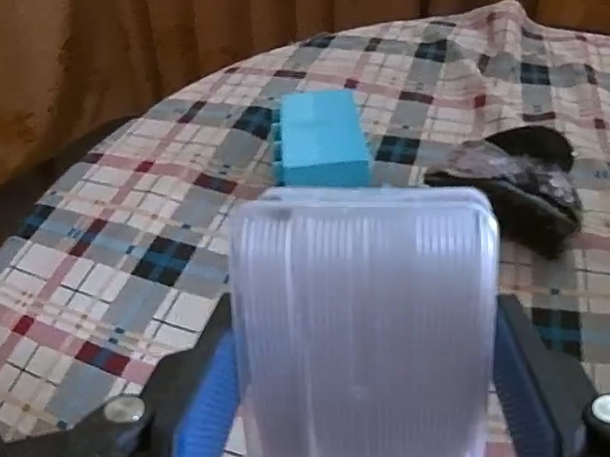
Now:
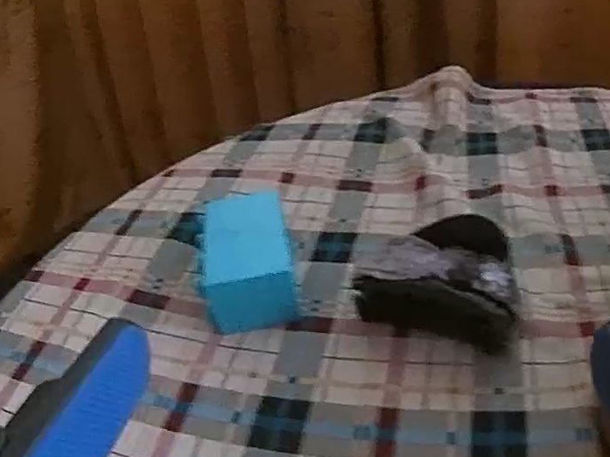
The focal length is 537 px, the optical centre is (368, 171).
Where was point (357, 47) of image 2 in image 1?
out of view
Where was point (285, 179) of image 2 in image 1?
[349, 84]
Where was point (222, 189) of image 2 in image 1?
[288, 88]
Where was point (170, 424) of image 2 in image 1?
hidden
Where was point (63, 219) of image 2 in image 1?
[84, 126]
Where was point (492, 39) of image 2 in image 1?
out of view
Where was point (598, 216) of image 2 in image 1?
out of view
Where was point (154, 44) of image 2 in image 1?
out of view
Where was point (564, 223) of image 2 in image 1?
out of view
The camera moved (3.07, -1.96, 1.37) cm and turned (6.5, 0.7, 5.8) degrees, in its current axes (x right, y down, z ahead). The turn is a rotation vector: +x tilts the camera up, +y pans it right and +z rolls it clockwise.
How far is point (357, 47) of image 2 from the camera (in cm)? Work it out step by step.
Same point in image 1: out of view, so can't triangulate
Depth ≈ 67.3 cm
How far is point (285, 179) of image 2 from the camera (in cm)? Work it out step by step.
Same point in image 1: (349, 84)
Lens distortion: small
Without the rotation = (349, 84) rotated by (-6.5, -0.7, -5.8) degrees = (337, 148)
Disparity in x = 337 − 285 = 52 px
Pixels from centre = 337 − 368 = -31 px
Depth = (focal length × move right − pixels from centre × move ahead) ÷ disparity = (537 × 3.07 − (-31) × 1.37) ÷ 52 = (1648.59 − (-42.47)) ÷ 52 = 1691.06 ÷ 52 = 32.5 cm
